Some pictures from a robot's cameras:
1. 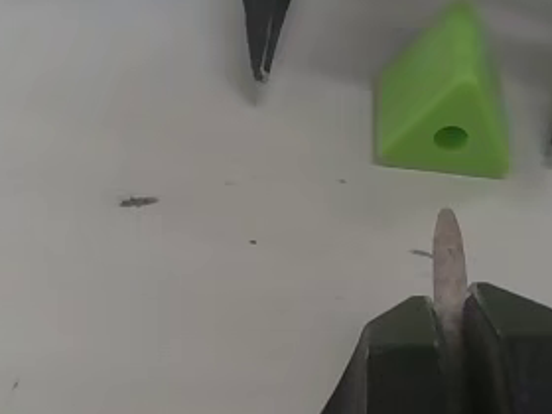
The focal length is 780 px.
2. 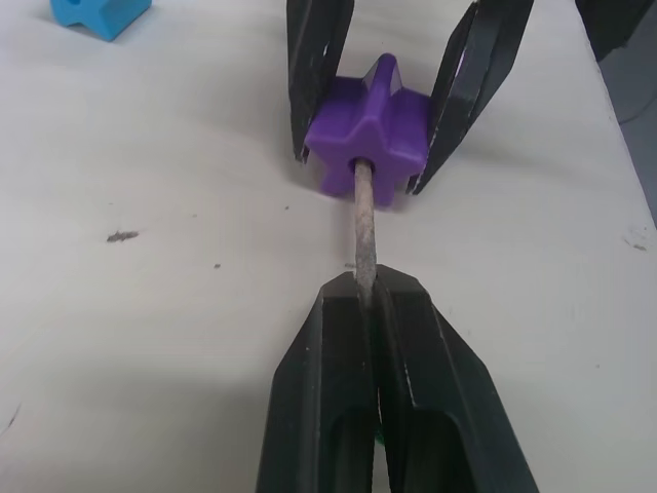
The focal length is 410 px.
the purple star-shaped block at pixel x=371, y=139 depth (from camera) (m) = 0.101
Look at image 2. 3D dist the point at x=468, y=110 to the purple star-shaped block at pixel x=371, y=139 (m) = 0.027
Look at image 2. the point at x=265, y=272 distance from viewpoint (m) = 0.104
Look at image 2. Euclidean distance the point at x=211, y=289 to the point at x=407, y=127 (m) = 0.066
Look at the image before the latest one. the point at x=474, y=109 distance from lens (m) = 0.164
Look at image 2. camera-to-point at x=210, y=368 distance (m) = 0.090
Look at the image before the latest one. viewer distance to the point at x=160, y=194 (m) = 0.168
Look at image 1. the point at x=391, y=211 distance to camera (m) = 0.168
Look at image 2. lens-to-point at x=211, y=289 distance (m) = 0.100
